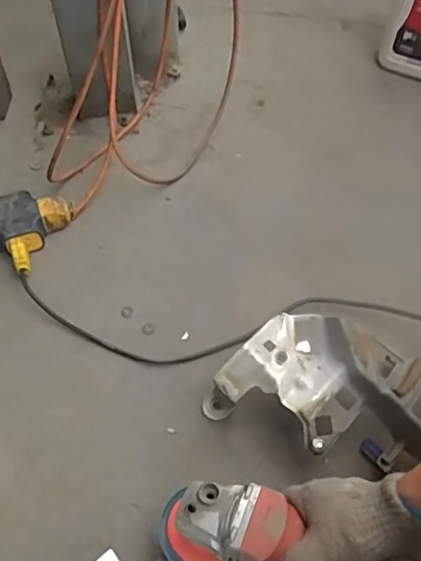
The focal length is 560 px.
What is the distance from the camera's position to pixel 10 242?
0.78m

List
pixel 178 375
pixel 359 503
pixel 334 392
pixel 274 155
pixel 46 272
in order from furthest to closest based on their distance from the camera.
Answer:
pixel 274 155, pixel 46 272, pixel 178 375, pixel 334 392, pixel 359 503

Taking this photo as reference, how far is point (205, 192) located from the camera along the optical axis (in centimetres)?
89.2

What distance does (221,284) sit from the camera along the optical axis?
79.5 centimetres

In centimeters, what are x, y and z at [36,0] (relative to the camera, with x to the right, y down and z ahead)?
(-35.0, -55.4, 116.4)

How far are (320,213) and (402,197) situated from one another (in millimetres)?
133

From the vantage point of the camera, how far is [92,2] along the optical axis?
80.4 centimetres

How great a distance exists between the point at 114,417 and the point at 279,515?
10.58 inches

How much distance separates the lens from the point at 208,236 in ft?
2.79

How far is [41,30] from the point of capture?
3.603 ft

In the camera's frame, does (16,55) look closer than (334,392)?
No

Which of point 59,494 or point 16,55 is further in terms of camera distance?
point 16,55

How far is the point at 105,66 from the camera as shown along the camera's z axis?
0.83 metres

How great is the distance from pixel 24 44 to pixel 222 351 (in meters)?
0.77

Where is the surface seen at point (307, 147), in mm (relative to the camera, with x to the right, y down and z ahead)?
(158, -214, 960)

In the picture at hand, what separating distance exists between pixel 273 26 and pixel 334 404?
32.02 inches

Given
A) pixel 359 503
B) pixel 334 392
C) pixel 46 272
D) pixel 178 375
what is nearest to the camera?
pixel 359 503

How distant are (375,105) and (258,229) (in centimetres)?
32.7

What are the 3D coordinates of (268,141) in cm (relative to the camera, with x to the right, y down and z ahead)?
(9.3, -22.5, 95.9)

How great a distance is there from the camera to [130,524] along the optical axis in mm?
590

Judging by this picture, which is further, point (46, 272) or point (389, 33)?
point (389, 33)

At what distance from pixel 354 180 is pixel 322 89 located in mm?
204

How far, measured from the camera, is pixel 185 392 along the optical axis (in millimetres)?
678
